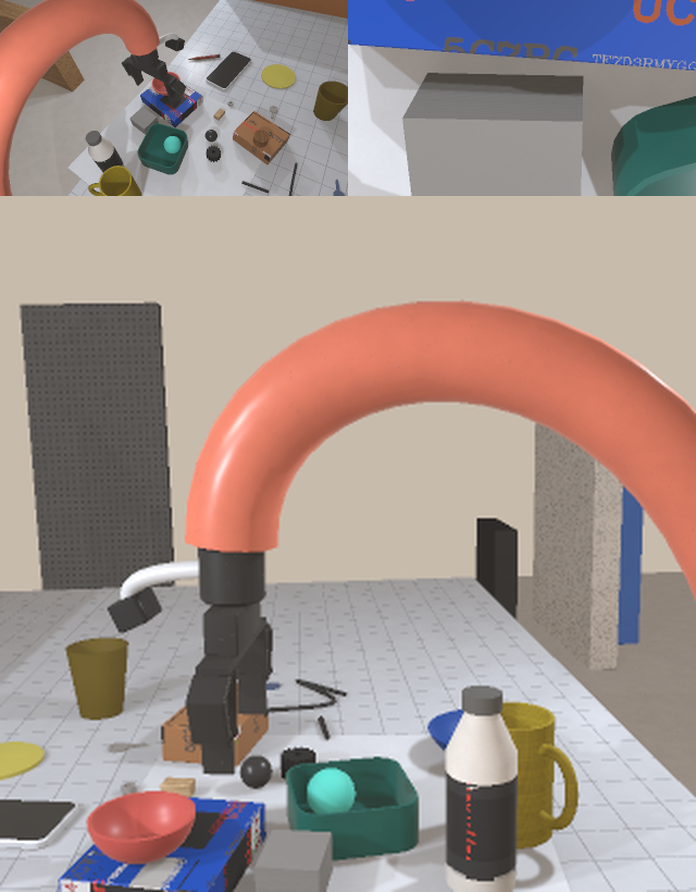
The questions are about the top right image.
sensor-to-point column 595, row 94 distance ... 22 cm
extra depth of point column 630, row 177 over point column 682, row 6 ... 3 cm
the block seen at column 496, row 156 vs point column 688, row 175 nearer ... The block seen at column 496, row 156
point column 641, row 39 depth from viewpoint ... 18 cm
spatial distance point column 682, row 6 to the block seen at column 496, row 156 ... 8 cm
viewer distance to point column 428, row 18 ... 18 cm
